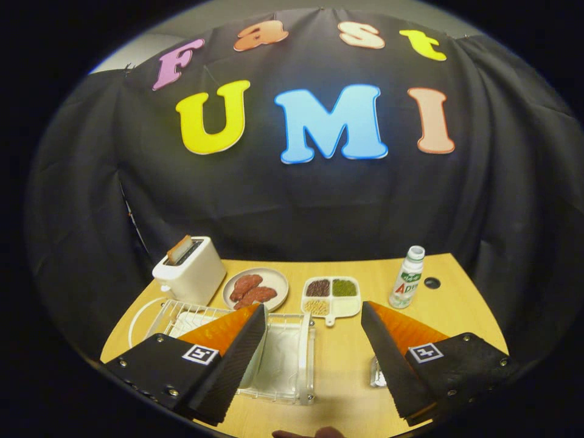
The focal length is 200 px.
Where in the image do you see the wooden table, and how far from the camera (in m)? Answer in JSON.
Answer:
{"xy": [457, 304], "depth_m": 0.337}

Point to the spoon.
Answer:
[377, 372]

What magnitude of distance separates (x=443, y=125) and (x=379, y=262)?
0.596 m

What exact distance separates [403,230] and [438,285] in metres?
0.280

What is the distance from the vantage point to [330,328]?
389 millimetres

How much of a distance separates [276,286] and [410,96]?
0.812m

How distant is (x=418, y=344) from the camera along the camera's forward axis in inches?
2.58

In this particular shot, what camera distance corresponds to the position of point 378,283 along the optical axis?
502 millimetres

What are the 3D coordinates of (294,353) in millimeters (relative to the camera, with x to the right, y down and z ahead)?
(-6, 312, 317)

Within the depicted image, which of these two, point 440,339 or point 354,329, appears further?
point 354,329

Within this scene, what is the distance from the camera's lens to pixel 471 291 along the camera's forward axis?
0.355 meters

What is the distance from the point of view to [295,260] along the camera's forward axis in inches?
29.89

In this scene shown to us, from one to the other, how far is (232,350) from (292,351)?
34.3cm

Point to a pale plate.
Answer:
(258,359)

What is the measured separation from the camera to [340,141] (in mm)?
557

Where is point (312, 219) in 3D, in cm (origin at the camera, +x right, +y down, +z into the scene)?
(6.9, 0.1, 67.9)

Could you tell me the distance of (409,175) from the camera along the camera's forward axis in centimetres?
56.4

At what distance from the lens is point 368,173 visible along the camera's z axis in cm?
58.5

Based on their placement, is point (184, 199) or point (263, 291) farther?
point (184, 199)

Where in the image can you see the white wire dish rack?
(287,359)
